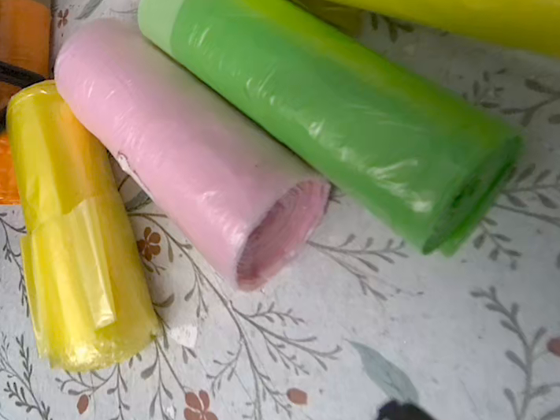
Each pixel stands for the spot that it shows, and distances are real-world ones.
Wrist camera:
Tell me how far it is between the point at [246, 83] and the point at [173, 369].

Close to 13.3cm.

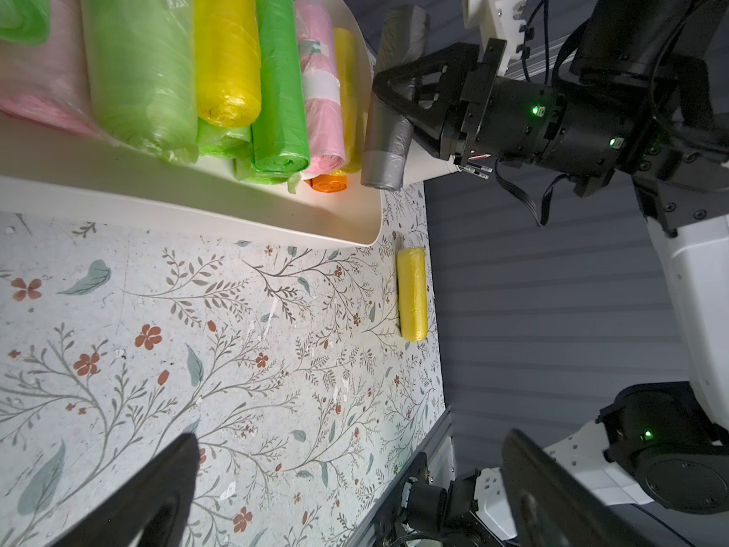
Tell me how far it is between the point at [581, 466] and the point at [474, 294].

Close to 44.8cm.

